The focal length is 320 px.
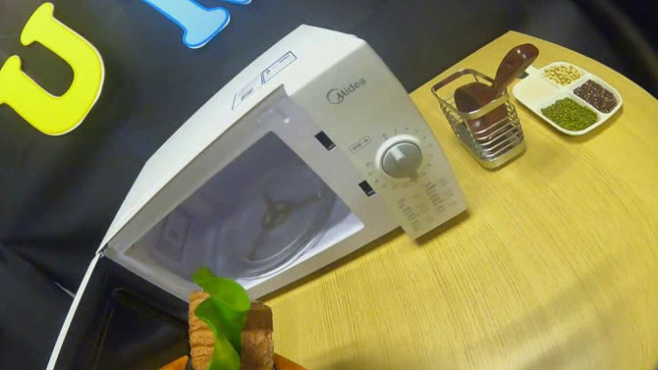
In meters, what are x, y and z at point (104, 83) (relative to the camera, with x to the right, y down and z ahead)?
(-0.420, -0.254, 0.485)

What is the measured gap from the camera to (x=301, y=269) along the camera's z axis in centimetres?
36.9

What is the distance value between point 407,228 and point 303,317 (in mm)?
169

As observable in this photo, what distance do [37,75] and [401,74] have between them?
75.8 cm

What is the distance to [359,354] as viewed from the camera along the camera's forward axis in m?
0.274

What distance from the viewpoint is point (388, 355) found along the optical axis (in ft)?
0.849

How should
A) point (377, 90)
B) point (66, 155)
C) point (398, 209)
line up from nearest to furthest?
point (377, 90)
point (398, 209)
point (66, 155)

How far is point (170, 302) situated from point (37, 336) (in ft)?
3.236

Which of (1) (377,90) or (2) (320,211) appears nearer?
(1) (377,90)

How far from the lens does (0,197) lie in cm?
51.4

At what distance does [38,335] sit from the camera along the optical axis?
0.643 meters

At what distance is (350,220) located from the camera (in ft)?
1.207

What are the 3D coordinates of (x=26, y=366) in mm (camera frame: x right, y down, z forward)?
(-996, 707, 519)

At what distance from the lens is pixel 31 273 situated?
62.8 cm

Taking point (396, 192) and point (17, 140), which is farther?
point (17, 140)

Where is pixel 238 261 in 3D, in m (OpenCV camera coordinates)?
(-0.125, 0.121, 0.413)

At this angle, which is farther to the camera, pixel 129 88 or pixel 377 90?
pixel 129 88

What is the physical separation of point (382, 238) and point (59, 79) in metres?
0.697

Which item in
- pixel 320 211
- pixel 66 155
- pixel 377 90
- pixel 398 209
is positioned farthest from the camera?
pixel 66 155

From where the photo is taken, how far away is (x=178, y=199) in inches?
11.01

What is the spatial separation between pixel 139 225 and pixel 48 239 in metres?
0.665

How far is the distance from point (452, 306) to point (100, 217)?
774 mm

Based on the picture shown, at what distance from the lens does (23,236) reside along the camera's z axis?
57.7 cm
